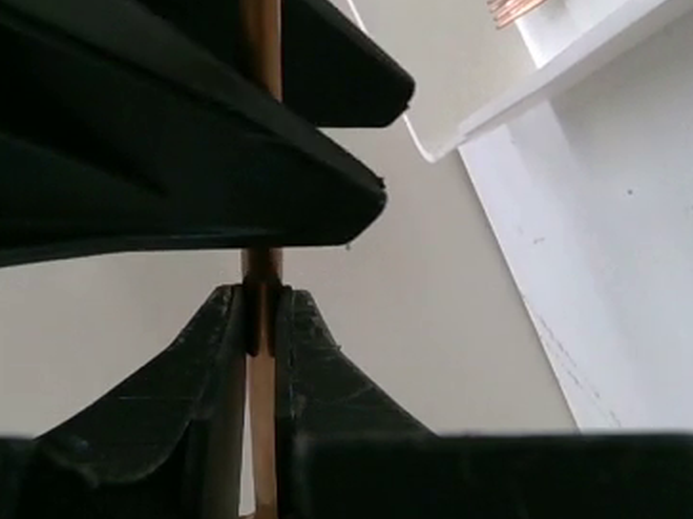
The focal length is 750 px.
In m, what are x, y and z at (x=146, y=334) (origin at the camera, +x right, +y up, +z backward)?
(-0.154, -0.057, -0.565)

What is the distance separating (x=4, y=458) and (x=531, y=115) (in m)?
0.504

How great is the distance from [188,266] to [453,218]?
0.224 meters

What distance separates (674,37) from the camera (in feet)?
1.191

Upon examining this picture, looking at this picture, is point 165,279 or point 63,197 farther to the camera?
point 165,279

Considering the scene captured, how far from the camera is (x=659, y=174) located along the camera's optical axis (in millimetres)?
416

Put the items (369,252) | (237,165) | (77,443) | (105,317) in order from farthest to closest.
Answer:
(369,252) → (105,317) → (237,165) → (77,443)

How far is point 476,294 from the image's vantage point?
63.8 centimetres

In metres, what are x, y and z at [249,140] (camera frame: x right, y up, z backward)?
(-0.015, 0.018, -0.111)

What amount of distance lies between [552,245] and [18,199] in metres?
0.479

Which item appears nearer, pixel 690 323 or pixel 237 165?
pixel 237 165

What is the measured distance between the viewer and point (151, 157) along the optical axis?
0.115 metres

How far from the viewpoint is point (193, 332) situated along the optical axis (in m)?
0.115

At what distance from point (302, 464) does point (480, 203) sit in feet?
2.031

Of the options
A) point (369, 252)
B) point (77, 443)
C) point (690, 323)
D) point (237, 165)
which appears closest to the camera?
point (77, 443)

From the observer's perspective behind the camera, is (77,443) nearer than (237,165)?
Yes

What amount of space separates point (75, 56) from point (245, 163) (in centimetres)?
2.9

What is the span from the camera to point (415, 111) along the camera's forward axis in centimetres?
45.8

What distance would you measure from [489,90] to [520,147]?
8.5 cm

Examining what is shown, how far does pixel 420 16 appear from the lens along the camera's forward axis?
1.518 ft

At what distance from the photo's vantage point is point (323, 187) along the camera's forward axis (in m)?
0.115

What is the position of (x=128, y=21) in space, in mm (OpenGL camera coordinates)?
(-32, 35, -106)

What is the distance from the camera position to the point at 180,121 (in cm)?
11.0
